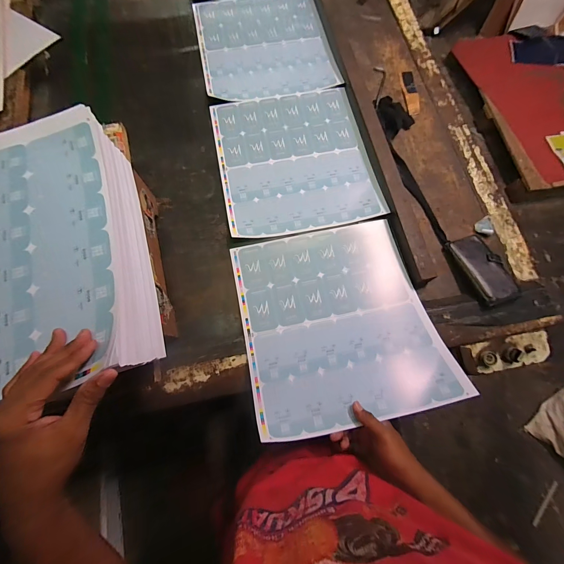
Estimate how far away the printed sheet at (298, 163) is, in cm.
70.0
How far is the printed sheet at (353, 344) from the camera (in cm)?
55.5
